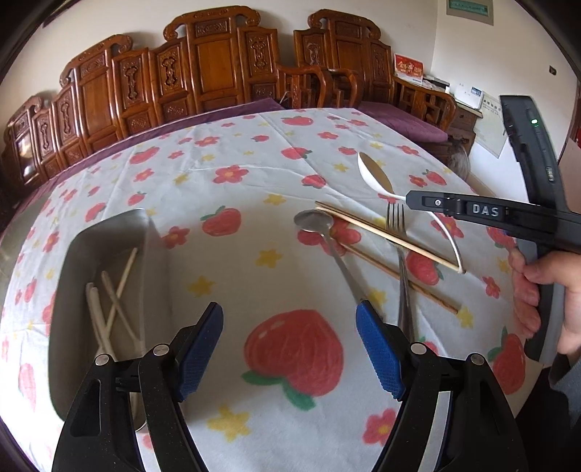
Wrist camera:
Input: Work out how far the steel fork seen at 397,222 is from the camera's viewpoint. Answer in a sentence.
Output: Judging by eye, the steel fork seen at 397,222 is 258mm from the camera.
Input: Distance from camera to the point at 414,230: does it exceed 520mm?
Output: No
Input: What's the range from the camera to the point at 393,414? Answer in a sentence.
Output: The estimated depth of the point at 393,414 from the camera is 124mm.
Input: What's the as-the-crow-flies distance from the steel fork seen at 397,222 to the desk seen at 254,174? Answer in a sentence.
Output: distance from the steel fork seen at 397,222 to the desk seen at 254,174 is roughly 213mm
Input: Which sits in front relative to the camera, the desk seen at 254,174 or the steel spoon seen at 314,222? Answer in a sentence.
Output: Comparing the desk seen at 254,174 with the steel spoon seen at 314,222, the nearer to the camera is the steel spoon.
